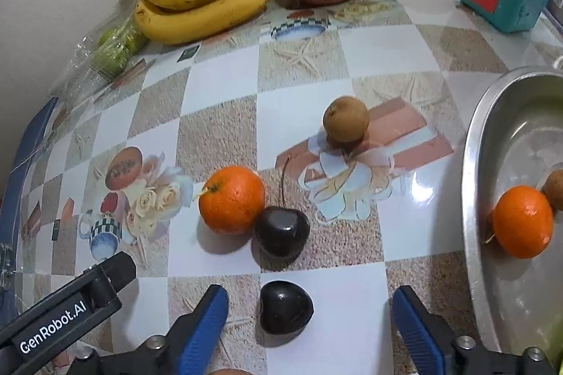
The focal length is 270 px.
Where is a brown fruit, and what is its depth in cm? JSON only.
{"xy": [347, 122], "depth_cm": 13.0}
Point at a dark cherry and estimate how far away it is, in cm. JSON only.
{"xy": [285, 307], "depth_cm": 11.4}
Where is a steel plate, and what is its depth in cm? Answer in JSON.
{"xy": [478, 129], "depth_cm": 10.4}
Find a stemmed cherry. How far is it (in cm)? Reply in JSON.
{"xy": [282, 232], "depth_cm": 12.5}
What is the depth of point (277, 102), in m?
0.165
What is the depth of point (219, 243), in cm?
15.0
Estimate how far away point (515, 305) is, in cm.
10.6
